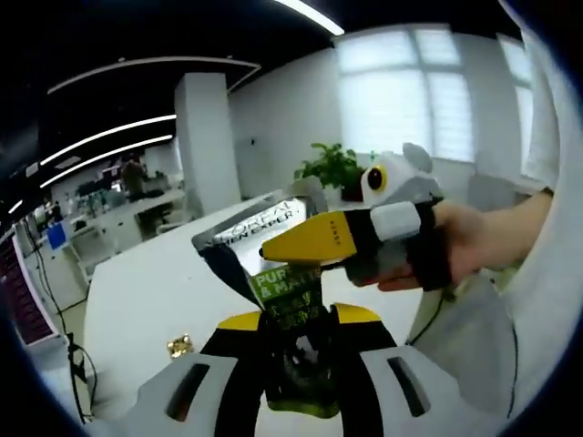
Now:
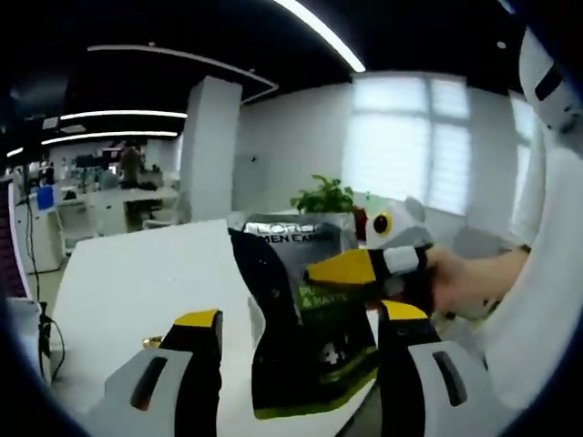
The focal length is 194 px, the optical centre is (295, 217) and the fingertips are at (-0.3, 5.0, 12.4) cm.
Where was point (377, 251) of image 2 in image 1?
[361, 212]
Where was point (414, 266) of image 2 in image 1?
[414, 228]
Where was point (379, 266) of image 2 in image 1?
[364, 232]
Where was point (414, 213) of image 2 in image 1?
[414, 161]
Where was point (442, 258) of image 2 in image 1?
[454, 213]
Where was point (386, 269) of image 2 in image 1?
[375, 235]
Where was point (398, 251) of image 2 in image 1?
[390, 210]
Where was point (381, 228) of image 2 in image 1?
[376, 183]
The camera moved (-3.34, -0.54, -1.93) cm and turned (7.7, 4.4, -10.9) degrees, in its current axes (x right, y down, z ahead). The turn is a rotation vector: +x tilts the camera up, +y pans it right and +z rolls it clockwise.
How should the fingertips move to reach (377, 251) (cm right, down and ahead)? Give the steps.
Match in image 1: (361, 212)
Lens distortion: too large to triangulate
Estimated depth ≈ 13.9 cm
Right of the camera ≈ 6.4 cm
Down from the camera ≈ 2.7 cm
Offset = (right, down, depth) - fingertips = (6.4, 2.7, 13.9) - (-0.3, 5.0, 12.4) = (6.7, -2.3, 1.5) cm
Between the fingers? no
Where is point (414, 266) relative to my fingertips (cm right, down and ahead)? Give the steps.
Match in image 1: (414, 228)
Lens distortion: too large to triangulate
Estimated depth ≈ 14.0 cm
Right of the camera ≈ 10.2 cm
Down from the camera ≈ 4.2 cm
Offset = (right, down, depth) - fingertips = (10.2, 4.2, 14.0) - (-0.3, 5.0, 12.4) = (10.5, -0.8, 1.6) cm
Between the fingers? no
